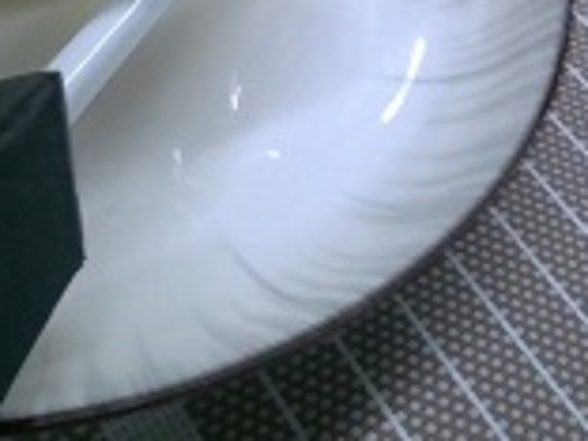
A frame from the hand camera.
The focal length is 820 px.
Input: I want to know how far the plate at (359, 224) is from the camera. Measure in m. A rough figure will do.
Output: 0.12
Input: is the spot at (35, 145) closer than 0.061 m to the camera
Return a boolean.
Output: False
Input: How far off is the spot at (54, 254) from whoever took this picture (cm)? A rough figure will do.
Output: 9
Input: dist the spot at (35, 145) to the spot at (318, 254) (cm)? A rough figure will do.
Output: 5
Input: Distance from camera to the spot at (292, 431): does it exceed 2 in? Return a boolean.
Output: True
